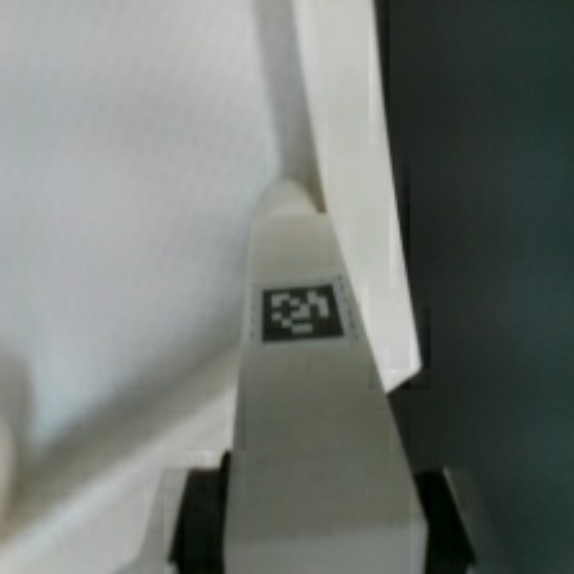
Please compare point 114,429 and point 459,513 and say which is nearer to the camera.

I'd say point 459,513.

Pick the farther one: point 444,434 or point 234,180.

Point 444,434 is further.

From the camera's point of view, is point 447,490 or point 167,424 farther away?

Farther: point 167,424

